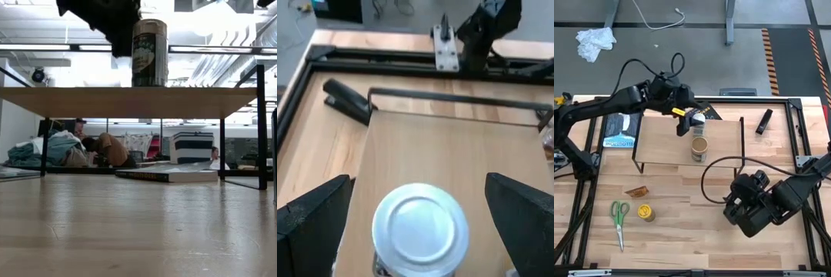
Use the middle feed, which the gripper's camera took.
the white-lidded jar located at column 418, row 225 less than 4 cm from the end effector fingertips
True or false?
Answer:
True.
